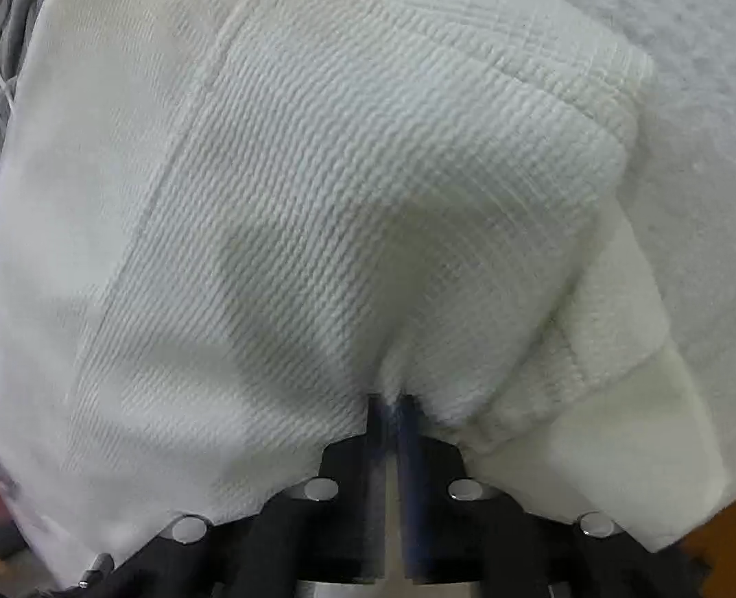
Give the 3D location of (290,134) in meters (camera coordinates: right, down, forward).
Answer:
(-0.018, -0.038, 0.093)

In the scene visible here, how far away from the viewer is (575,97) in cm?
7.7

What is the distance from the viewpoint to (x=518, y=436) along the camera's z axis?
10.8cm

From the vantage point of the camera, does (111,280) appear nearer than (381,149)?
No

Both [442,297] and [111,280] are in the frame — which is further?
[111,280]

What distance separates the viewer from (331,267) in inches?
3.80

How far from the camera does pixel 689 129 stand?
92 mm

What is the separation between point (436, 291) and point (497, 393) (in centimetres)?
3.3

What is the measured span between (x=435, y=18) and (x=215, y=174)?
6.6 cm

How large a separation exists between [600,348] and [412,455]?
56 millimetres

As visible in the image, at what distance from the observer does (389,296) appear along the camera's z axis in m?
0.10

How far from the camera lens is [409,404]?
0.10 meters

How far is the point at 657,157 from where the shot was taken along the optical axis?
99 millimetres

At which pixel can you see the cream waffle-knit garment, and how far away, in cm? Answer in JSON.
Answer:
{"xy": [317, 213], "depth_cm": 9.5}

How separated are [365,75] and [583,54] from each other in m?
0.05

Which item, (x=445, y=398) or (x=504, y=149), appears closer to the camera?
(x=504, y=149)

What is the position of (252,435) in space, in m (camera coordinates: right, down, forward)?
(-0.034, 0.040, 0.118)

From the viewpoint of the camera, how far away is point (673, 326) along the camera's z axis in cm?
10.9
